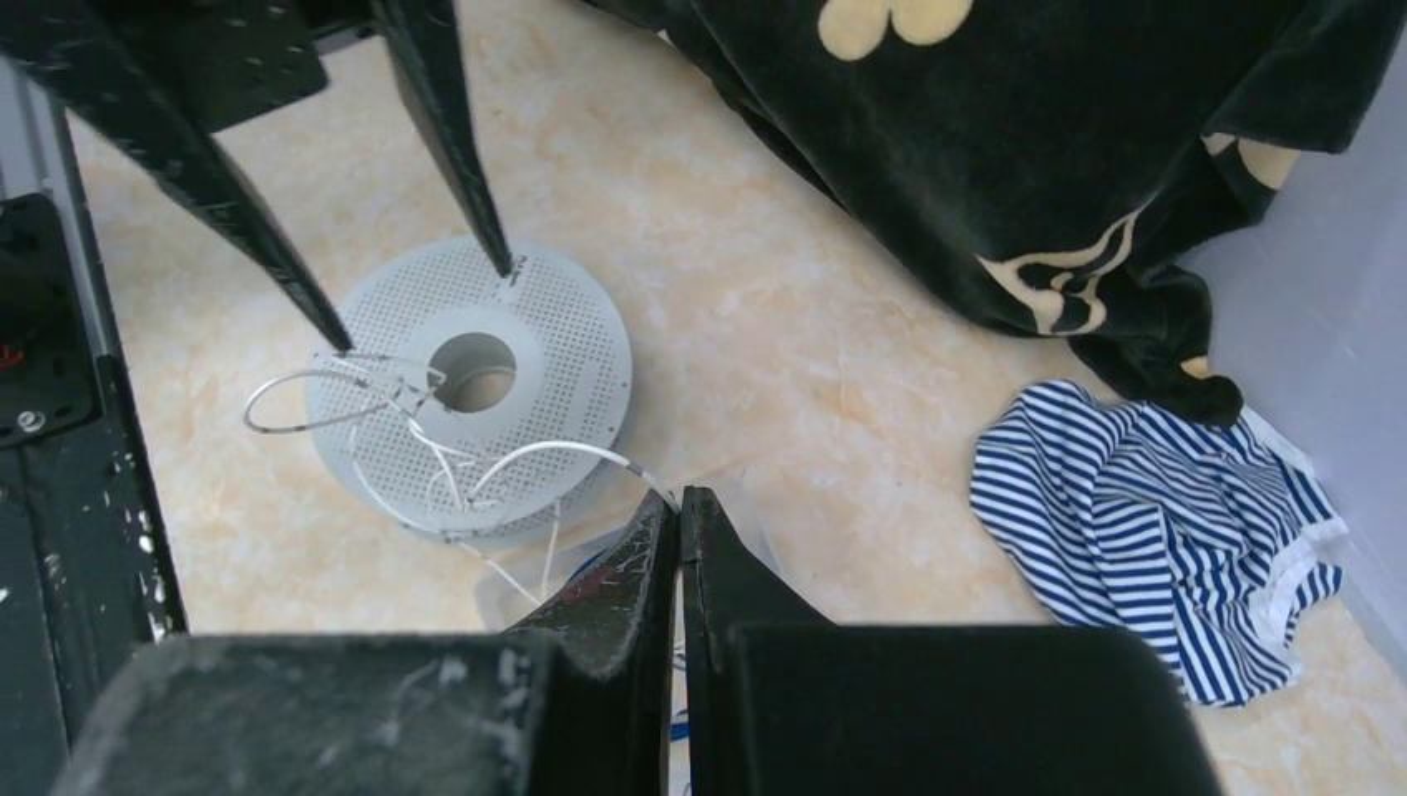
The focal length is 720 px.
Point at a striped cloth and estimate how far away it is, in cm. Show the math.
Position in the image: (1160, 518)
Endpoints: (996, 422), (1308, 606)
Apparent span = √((1308 − 996)² + (606 − 422)²) = 362 px
Real span ≈ 23.7 cm
Depth = focal length × real span / apparent span = 720 × 23.7 / 362 = 47.1 cm
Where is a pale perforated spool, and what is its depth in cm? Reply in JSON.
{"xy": [437, 297], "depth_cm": 46.2}
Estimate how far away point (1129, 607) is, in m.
0.442
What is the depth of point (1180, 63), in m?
0.382
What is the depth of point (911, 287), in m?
0.568
